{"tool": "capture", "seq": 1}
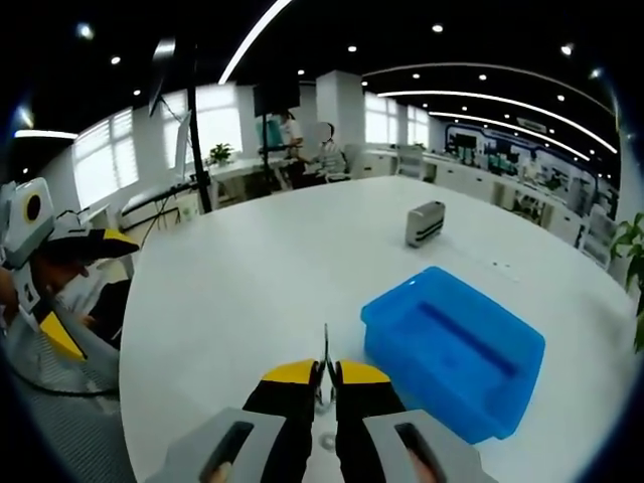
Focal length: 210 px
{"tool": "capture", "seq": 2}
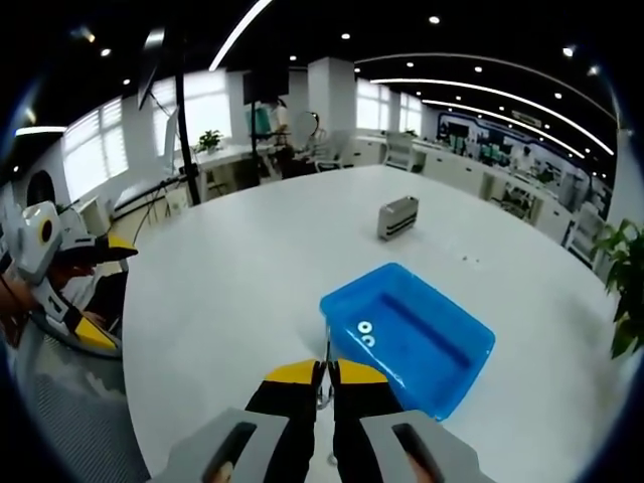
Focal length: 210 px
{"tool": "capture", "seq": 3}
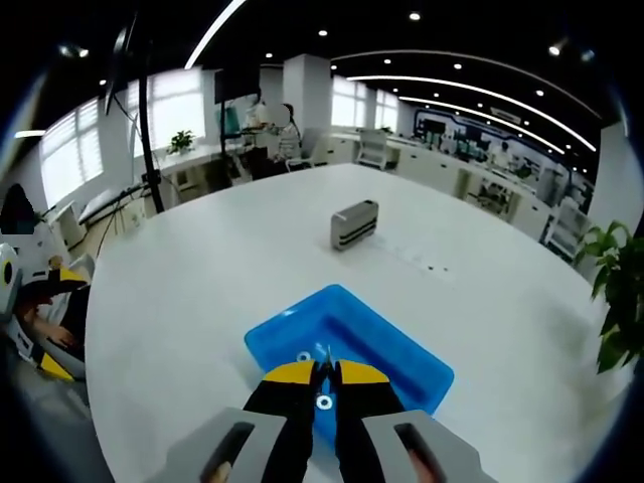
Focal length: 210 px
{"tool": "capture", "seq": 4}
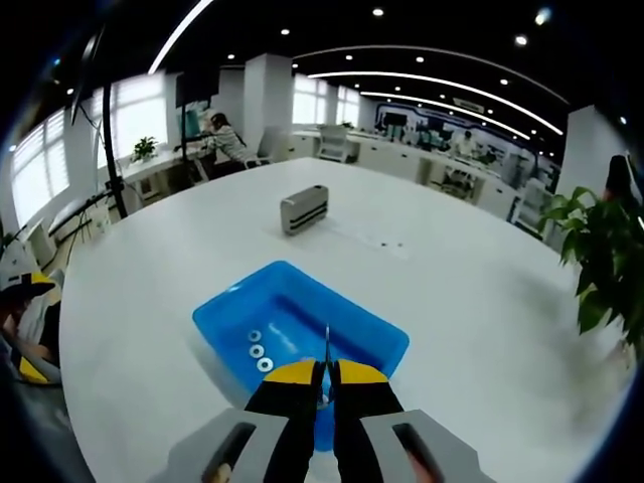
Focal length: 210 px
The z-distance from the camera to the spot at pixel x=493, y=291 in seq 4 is 289 millimetres.
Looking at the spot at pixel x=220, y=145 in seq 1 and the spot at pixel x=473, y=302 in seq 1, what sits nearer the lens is the spot at pixel x=473, y=302 in seq 1.
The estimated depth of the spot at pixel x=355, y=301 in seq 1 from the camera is 255 millimetres.
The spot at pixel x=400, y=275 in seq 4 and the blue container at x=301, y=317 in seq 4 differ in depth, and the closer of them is the blue container at x=301, y=317 in seq 4.
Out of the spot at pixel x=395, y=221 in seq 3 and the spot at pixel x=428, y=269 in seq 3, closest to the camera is the spot at pixel x=428, y=269 in seq 3.
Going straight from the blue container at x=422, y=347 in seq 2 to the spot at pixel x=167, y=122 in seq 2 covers 1058 millimetres.
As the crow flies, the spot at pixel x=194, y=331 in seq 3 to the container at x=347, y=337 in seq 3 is 195 millimetres.
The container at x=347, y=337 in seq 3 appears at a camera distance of 235 millimetres.
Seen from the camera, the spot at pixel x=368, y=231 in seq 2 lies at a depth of 437 millimetres.
